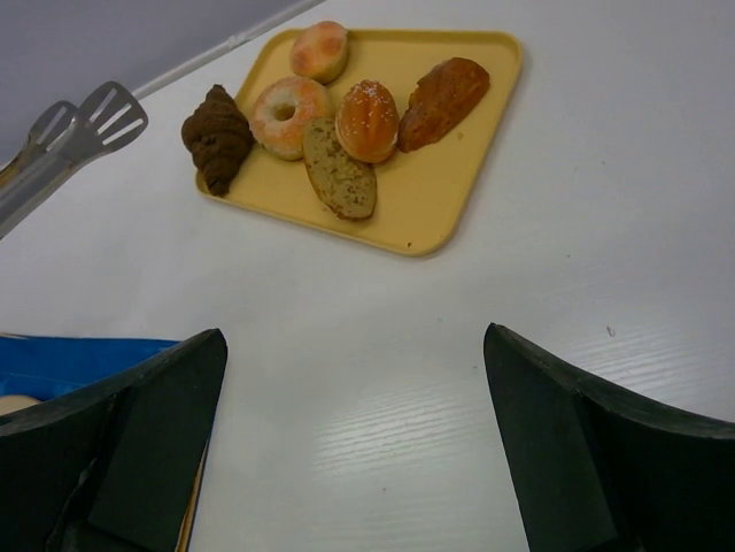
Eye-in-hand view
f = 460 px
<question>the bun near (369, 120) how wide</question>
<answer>54 mm.</answer>
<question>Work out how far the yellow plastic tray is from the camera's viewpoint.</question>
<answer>382 mm.</answer>
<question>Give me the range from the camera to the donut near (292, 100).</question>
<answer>435 mm.</answer>
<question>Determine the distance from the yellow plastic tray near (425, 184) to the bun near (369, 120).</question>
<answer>70 mm.</answer>
